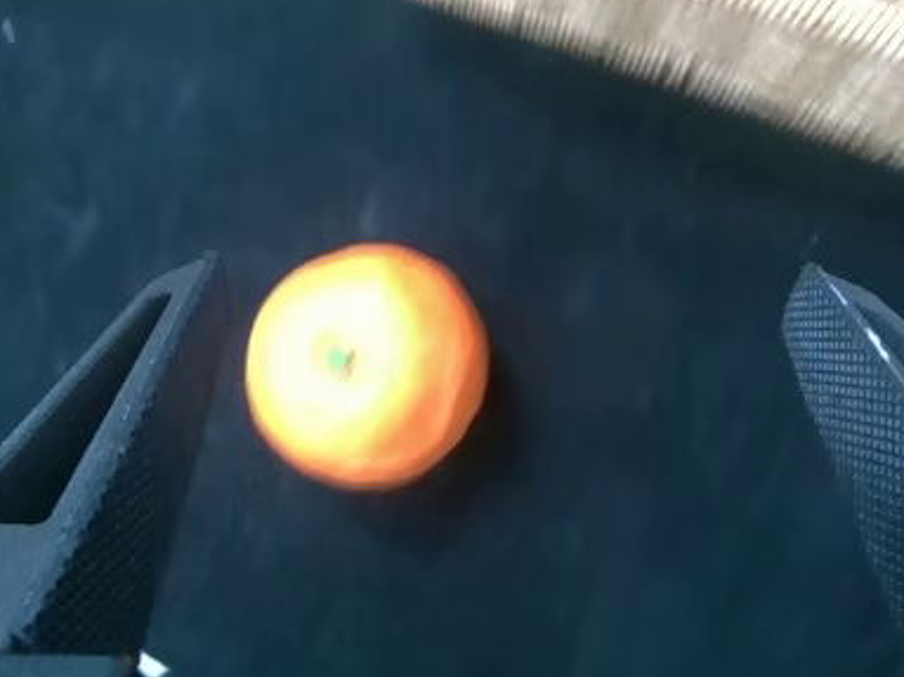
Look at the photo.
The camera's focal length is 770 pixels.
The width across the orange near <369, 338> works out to 7.3 cm.
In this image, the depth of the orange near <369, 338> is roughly 22.0 cm.
